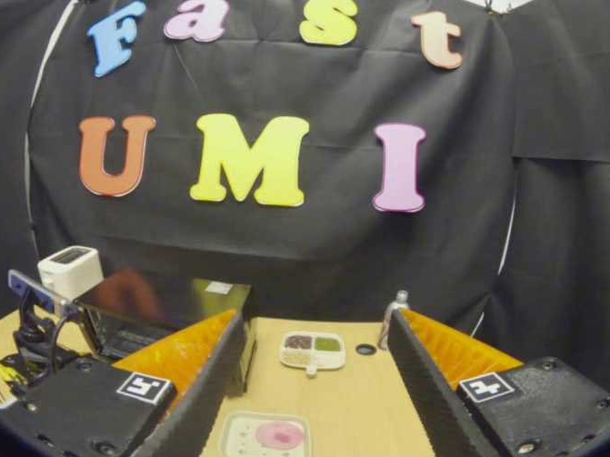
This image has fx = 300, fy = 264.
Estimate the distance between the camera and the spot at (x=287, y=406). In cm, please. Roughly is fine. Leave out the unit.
48
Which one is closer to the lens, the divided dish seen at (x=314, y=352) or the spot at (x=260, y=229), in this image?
divided dish seen at (x=314, y=352)
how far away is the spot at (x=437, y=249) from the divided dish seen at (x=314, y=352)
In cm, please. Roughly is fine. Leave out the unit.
53
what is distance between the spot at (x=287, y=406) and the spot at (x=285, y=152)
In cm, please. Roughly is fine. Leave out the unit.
75
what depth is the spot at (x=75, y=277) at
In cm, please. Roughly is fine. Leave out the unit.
64
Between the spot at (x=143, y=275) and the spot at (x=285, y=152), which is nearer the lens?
spot at (x=143, y=275)
